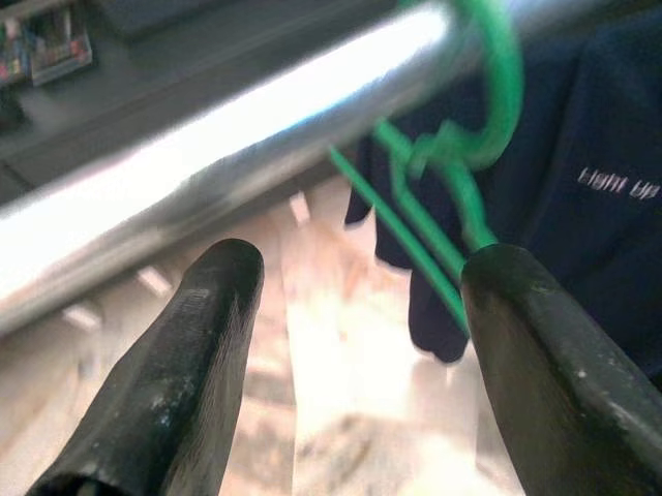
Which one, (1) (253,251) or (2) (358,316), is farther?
(2) (358,316)

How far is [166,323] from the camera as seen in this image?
6.7 cm

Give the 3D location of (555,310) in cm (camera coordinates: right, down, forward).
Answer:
(3.7, 1.0, 6.9)

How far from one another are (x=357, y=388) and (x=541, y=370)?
0.828 m

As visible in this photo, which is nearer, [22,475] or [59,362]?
[22,475]

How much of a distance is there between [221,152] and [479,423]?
83.4 centimetres

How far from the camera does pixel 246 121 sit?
8.5cm

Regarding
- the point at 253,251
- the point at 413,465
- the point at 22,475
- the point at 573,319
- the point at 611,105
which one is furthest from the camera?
the point at 22,475

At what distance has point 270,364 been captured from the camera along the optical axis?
0.907m

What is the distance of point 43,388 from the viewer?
3.142 feet

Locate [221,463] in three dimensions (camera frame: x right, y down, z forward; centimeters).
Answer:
(-1.9, 3.7, 7.3)

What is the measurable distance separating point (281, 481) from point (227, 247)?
820 mm

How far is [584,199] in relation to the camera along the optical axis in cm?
27.4

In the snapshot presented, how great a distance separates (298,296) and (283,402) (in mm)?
241

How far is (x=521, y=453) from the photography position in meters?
0.075

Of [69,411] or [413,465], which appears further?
[69,411]

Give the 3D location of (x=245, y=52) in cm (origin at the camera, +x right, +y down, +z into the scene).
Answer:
(-12.0, -27.6, 57.4)

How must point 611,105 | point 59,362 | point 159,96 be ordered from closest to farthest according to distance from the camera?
point 611,105 < point 159,96 < point 59,362

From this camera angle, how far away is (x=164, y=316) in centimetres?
7.0

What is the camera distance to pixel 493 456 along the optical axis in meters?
0.751

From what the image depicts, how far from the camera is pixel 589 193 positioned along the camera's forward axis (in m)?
0.269

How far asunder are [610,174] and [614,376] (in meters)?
0.239
